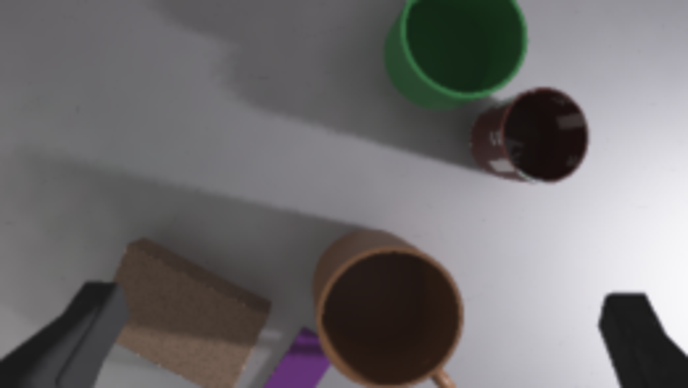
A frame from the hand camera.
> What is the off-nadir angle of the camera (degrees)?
5
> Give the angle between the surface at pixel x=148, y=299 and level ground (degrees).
0
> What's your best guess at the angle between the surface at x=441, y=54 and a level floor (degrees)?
0
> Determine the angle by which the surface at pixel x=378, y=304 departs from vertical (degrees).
90
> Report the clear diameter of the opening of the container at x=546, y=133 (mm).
62
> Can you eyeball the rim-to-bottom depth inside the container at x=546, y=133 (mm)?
78
